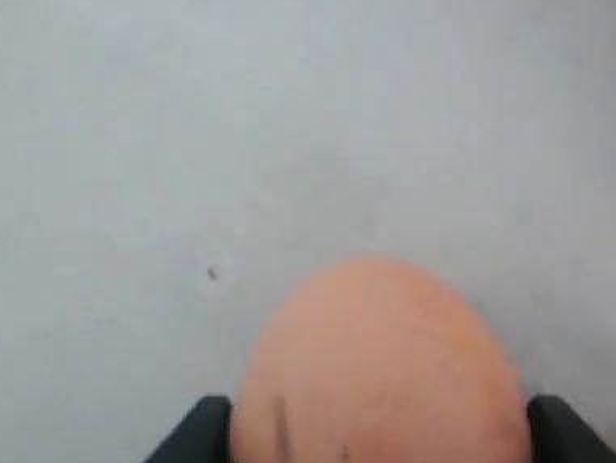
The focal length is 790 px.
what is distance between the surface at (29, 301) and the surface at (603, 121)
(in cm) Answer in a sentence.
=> The real-world distance between the surface at (29, 301) and the surface at (603, 121) is approximately 10.8 cm.
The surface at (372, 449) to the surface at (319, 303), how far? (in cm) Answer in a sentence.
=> The actual distance between the surface at (372, 449) and the surface at (319, 303) is close to 2.3 cm.
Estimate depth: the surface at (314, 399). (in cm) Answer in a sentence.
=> The range from the camera to the surface at (314, 399) is 9.5 cm.
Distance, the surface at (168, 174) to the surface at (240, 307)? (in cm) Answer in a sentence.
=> The distance from the surface at (168, 174) to the surface at (240, 307) is 2.9 cm.
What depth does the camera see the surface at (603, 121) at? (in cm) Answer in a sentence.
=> From the viewpoint of this photo, the surface at (603, 121) is 13.5 cm away.
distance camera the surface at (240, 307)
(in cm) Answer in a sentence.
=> From the viewpoint of this photo, the surface at (240, 307) is 14.3 cm away.
